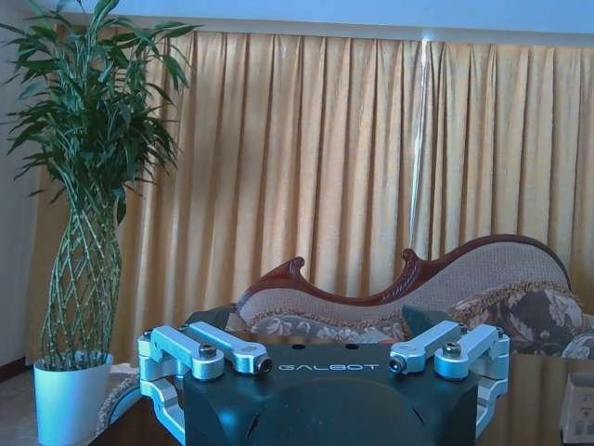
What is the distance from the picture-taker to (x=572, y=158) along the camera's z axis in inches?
92.60

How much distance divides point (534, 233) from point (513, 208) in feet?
0.66

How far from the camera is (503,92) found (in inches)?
94.41

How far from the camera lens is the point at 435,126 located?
2381 mm

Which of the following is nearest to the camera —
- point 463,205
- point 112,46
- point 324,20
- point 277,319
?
point 277,319

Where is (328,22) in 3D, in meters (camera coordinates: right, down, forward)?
(0.174, -1.220, 2.156)

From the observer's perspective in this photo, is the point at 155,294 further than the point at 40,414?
Yes

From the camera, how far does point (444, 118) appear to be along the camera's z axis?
2391mm

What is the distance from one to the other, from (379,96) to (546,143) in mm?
1132

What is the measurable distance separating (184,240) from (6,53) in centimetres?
149.6

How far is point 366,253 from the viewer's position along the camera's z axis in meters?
2.38

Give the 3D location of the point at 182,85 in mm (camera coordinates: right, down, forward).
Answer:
(-773, -948, 2409)

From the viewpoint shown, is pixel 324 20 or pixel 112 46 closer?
pixel 112 46

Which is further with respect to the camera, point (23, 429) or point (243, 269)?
point (243, 269)

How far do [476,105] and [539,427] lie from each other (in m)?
2.44

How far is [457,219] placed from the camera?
238.3 cm

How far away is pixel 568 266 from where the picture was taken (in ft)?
7.57

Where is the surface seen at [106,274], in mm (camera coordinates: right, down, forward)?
(-927, 225, 1744)

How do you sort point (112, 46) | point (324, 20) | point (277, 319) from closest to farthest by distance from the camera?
1. point (277, 319)
2. point (112, 46)
3. point (324, 20)

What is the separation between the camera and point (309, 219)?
237.5cm

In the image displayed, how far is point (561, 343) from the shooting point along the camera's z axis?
4.794 ft

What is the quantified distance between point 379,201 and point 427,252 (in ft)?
1.48

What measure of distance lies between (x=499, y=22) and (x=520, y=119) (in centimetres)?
64.5
